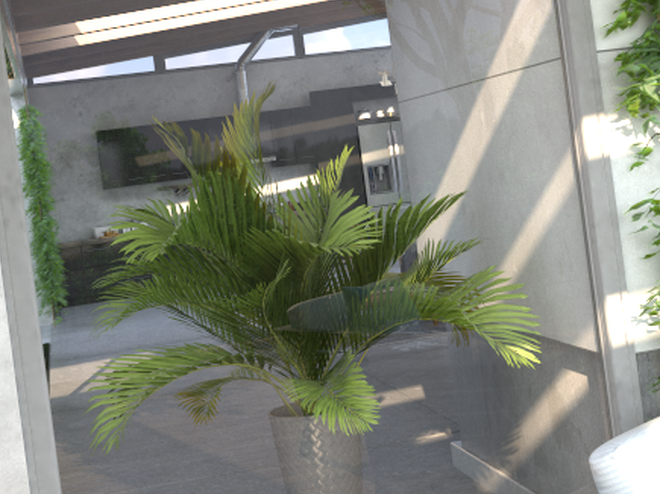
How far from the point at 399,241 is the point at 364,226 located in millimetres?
116

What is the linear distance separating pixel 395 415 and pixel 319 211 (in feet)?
2.13

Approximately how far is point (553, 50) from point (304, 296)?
107 cm

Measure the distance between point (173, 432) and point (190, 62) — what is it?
106 centimetres

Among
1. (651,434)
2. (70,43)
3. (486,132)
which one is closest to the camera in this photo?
(651,434)

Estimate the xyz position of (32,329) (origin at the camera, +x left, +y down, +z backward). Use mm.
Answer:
(818, 225, -3765)

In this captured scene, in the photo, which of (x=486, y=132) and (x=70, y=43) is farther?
(x=486, y=132)

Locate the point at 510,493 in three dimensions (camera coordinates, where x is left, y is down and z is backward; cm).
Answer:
(-55, 74, -410)

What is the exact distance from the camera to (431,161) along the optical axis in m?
4.02

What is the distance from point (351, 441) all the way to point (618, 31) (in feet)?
4.81

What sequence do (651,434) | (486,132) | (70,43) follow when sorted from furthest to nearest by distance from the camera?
(486,132) > (70,43) > (651,434)

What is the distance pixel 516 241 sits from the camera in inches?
161

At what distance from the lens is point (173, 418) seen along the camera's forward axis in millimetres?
3894

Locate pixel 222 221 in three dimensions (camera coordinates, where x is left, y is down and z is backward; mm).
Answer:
(310, -74, -3899)

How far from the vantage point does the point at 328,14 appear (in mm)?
3939

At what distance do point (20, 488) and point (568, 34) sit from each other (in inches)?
81.4

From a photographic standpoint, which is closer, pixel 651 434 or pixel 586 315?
pixel 651 434

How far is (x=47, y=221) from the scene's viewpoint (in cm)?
380

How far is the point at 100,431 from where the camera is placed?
12.6 feet

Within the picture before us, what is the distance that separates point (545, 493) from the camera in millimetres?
4128

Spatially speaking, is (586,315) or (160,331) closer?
(160,331)

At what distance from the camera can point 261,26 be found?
154 inches

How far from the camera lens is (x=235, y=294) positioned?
392 centimetres
